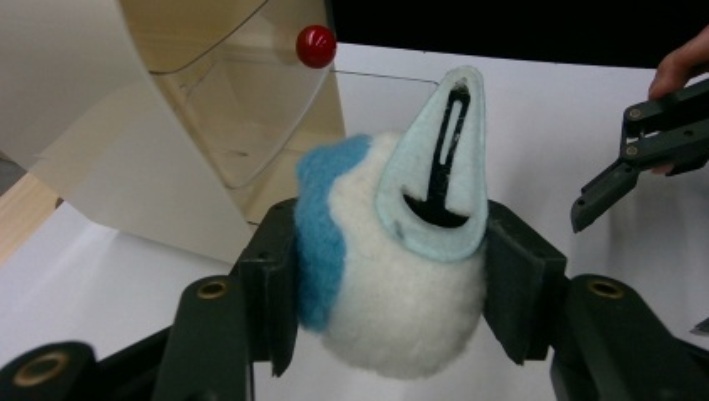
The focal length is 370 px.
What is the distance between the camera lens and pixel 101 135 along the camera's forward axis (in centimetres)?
14.8

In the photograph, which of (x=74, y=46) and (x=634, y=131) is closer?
(x=74, y=46)

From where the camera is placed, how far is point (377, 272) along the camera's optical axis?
78 millimetres

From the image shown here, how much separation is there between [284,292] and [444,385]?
0.17 m

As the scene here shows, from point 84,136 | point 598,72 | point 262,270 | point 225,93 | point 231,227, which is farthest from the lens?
point 598,72

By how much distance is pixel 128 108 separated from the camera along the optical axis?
0.12 metres

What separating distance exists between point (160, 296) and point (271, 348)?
0.21 metres

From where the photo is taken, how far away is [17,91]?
0.14 metres

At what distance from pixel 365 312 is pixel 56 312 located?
0.900 feet

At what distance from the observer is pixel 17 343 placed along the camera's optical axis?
0.785ft

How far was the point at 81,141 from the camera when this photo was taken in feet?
0.52

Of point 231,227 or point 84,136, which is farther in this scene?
point 231,227

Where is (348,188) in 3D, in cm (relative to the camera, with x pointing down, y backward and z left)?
(-0.3, -8.5, 0.1)

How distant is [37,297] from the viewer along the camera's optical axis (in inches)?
10.13

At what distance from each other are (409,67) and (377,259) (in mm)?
323

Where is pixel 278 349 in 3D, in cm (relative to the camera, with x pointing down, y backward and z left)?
(3.0, -7.3, 1.5)

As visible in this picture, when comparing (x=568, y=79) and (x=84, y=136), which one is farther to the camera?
(x=568, y=79)

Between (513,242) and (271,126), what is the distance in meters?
0.12

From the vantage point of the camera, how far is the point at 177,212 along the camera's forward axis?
0.19 metres

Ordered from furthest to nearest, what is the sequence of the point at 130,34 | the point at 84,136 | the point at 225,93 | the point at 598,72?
the point at 598,72 > the point at 84,136 > the point at 225,93 > the point at 130,34

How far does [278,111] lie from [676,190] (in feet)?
0.92

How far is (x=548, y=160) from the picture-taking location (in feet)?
0.92

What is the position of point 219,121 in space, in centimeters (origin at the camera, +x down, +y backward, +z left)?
(-2.9, -13.1, 4.9)
